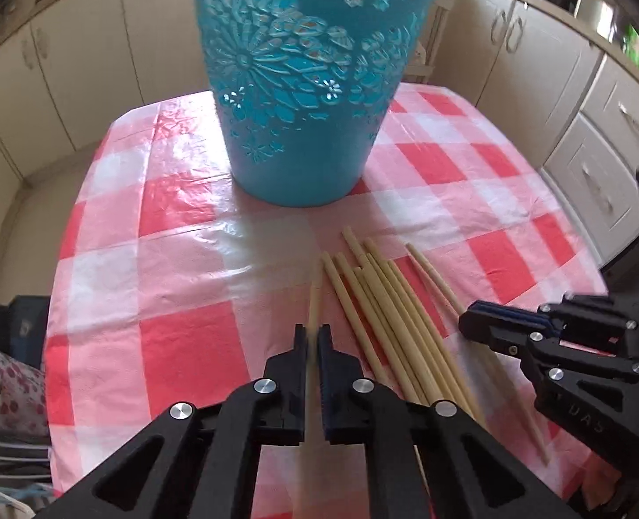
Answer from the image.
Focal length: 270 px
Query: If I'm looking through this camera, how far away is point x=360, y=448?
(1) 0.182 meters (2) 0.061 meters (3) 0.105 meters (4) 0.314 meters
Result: 3
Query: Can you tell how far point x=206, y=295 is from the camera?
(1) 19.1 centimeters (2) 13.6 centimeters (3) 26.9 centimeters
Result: 2
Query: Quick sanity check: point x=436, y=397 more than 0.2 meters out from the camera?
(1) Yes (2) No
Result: 2
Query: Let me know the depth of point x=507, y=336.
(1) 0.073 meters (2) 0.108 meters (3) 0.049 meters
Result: 2
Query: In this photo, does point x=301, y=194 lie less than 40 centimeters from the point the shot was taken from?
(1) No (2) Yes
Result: 2
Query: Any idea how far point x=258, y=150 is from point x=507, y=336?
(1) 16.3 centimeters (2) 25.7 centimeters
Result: 1
